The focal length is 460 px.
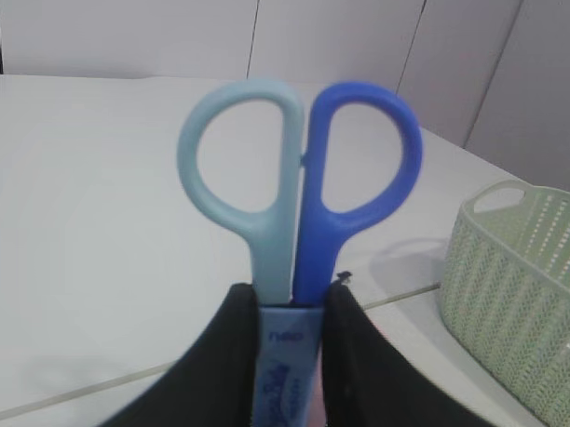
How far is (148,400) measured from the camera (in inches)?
2.79

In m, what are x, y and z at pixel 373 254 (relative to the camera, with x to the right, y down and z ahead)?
(0.080, 0.037, 0.420)

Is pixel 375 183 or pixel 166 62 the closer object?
pixel 375 183

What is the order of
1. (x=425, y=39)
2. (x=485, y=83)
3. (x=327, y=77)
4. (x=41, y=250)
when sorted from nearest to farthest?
(x=41, y=250)
(x=327, y=77)
(x=425, y=39)
(x=485, y=83)

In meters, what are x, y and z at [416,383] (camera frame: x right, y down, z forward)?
(0.021, 0.028, 0.076)

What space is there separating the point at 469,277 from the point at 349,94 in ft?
0.82

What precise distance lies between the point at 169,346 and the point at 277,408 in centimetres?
17.9

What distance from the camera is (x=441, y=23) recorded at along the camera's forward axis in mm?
1038

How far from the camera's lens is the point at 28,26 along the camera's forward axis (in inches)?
25.20

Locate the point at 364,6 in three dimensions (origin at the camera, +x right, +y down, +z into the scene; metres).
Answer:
(0.159, -0.412, 0.907)

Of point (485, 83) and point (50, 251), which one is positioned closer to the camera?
point (50, 251)

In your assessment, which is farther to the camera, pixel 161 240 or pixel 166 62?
pixel 166 62

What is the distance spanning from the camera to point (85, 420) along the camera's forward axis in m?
0.23

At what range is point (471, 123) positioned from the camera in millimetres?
1280

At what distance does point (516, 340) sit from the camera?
0.947 feet

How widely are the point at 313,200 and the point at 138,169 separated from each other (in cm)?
40.1

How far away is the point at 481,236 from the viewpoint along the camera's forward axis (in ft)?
0.98

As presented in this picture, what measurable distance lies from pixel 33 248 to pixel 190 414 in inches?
12.57

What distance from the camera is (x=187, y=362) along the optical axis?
8.3cm

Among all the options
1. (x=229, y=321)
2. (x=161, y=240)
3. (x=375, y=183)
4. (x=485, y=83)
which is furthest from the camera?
(x=485, y=83)

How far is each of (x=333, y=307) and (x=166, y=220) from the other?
0.32 m

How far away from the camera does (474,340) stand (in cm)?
32.2

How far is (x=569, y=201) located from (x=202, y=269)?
30.6cm
